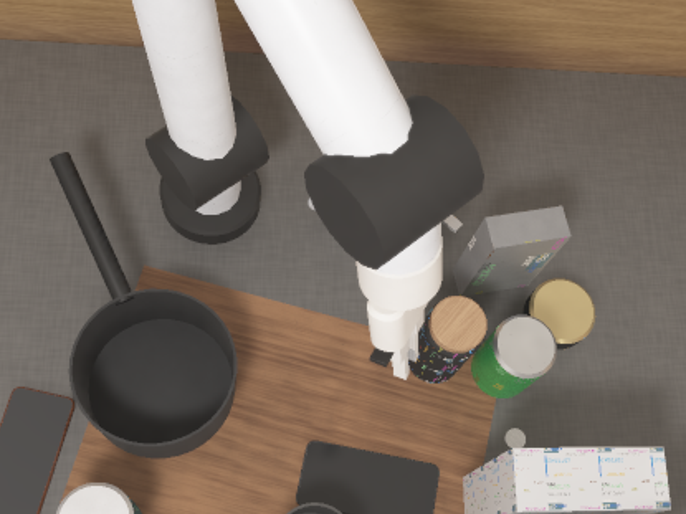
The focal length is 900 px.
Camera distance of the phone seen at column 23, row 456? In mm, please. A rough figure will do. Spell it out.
Nine hundred ninety millimetres

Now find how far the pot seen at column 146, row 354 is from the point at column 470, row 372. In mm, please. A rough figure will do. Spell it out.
Three hundred eighty-two millimetres

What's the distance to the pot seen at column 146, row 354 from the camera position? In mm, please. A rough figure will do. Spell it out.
One thousand forty-eight millimetres

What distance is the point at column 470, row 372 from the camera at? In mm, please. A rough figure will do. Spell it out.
One thousand eighty-four millimetres

